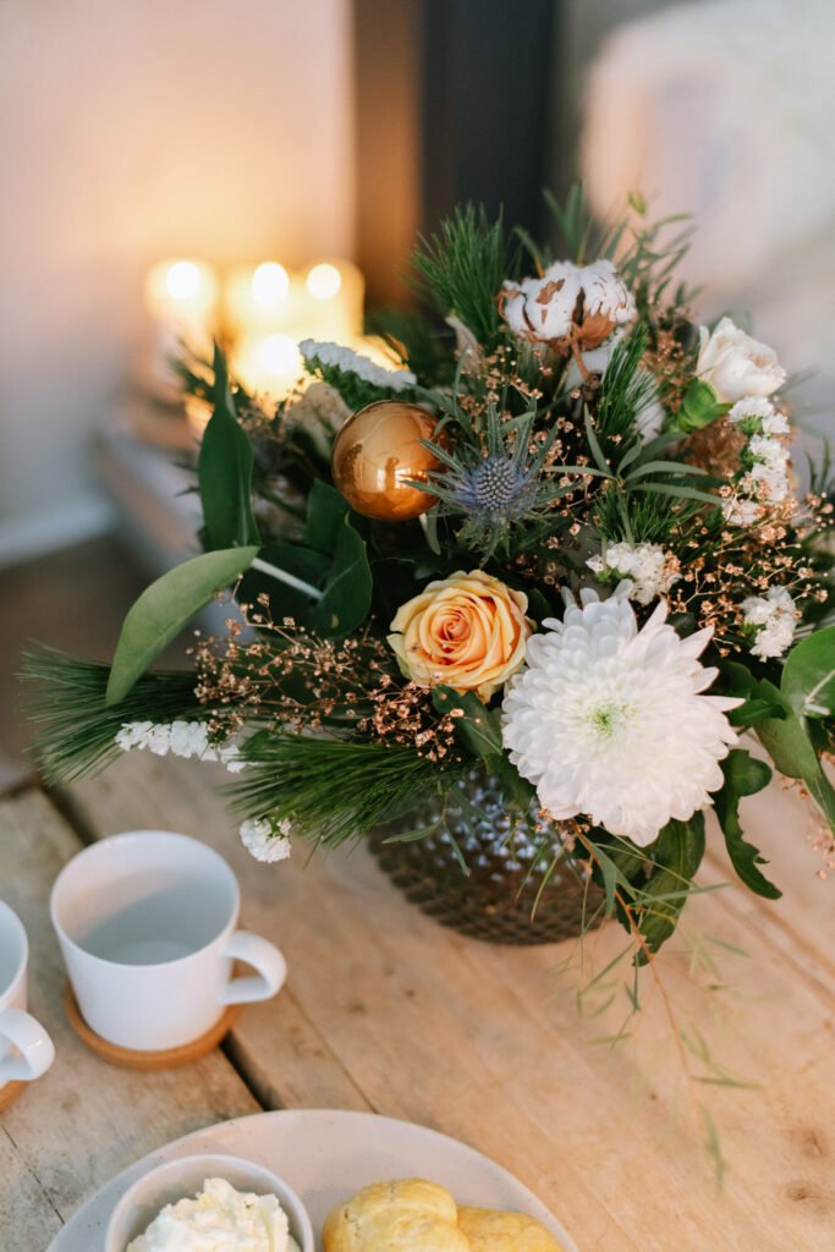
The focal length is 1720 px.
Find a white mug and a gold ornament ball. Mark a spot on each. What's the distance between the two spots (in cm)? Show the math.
White mug: pixel (155, 940), depth ≈ 88.2 cm
Gold ornament ball: pixel (385, 461), depth ≈ 77.5 cm
Difference across the image ≈ 26.4 cm
Depth difference = 88.2 − 77.5 = 10.7 cm
Total distance = √(difference across the image² + depth difference²) = √(26.4² + 10.7²) = 28.5 cm
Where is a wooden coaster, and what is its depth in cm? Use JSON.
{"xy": [147, 1056], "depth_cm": 83.1}
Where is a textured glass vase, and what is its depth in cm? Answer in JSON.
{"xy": [493, 867], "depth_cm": 85.7}
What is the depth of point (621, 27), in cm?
128.8
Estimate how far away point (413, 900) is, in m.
0.927
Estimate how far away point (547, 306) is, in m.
0.777
